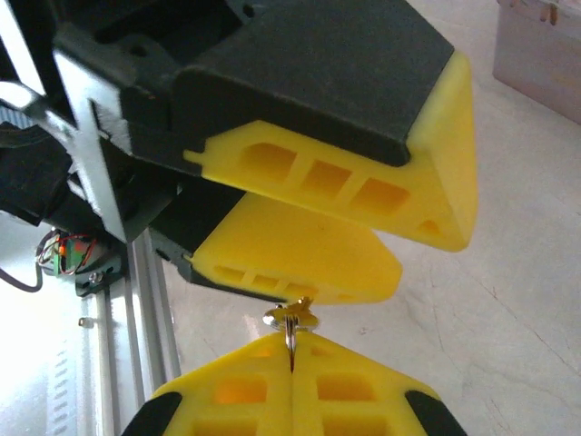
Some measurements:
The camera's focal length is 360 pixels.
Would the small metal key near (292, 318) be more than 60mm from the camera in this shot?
yes

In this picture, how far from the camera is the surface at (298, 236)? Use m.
about 0.112m

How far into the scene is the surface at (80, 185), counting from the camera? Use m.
about 0.099m

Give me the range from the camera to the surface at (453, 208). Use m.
about 0.067m

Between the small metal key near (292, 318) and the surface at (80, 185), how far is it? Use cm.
about 6.9cm

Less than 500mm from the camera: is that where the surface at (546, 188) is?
yes

